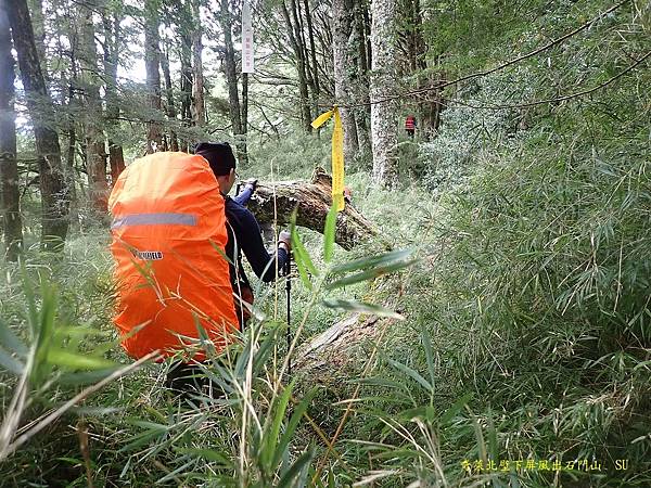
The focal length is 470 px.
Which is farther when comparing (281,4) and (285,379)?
(281,4)

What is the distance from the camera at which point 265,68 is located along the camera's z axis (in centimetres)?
2086

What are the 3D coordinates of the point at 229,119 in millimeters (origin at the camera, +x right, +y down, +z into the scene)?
(-3710, -4800, 18078)

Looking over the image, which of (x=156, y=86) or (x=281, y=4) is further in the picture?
(x=281, y=4)

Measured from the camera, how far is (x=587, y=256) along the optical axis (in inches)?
63.0

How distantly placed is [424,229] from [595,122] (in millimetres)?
911

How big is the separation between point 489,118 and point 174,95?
1073cm

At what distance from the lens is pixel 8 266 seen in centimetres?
178

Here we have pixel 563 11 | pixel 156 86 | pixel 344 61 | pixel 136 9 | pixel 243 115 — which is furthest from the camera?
pixel 243 115

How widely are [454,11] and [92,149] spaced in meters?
7.44

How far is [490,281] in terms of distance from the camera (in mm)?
1777

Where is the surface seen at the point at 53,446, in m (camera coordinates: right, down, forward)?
(-0.72, 0.54, 1.24)

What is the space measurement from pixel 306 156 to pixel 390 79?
35.5 feet

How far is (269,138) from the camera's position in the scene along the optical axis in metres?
18.8

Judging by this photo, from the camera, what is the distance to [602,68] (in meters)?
1.97

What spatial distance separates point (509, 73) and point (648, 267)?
1761 millimetres

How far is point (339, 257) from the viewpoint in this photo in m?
5.35

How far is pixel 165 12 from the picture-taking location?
7273 mm

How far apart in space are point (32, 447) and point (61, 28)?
7.58 meters

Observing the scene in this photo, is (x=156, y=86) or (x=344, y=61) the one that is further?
(x=344, y=61)

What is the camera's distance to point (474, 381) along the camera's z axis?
1644 millimetres

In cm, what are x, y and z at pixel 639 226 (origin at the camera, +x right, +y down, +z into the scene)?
(105, -6, 156)

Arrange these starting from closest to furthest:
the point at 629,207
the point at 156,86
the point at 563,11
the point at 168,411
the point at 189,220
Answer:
the point at 168,411
the point at 629,207
the point at 189,220
the point at 563,11
the point at 156,86
